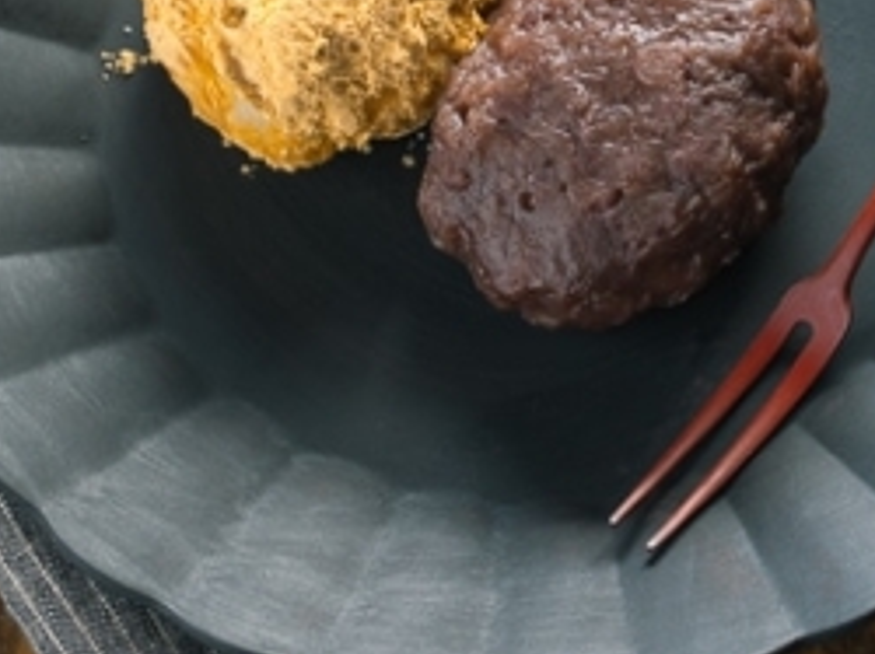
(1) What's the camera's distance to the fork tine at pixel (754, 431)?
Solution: 55.9 centimetres.
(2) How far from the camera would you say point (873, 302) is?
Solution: 57.2 centimetres.
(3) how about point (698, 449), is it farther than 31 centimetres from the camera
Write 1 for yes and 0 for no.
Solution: 1
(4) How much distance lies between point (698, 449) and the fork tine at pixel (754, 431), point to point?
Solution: 0.9 centimetres.
